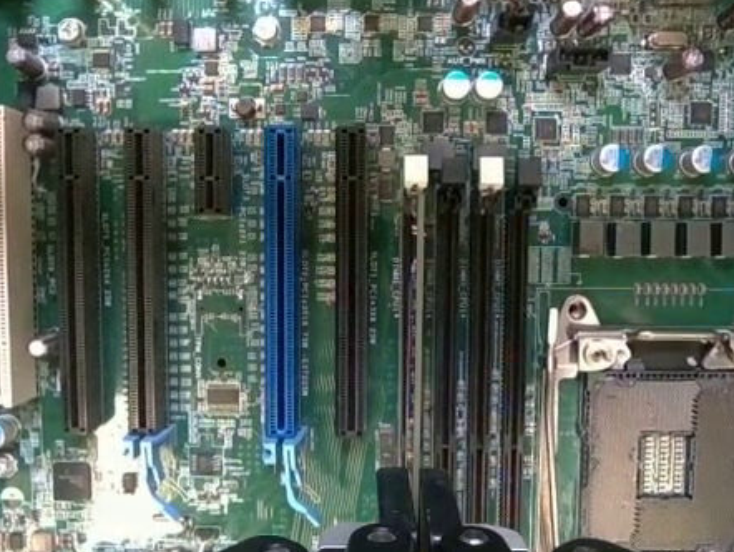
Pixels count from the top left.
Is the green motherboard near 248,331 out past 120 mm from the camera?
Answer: Yep.
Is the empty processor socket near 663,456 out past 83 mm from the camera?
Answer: Yep.
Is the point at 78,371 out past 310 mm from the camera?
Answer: Nope.
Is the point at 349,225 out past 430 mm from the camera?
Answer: Nope.
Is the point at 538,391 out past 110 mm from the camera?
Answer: Yep.
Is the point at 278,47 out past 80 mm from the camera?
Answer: Yep.
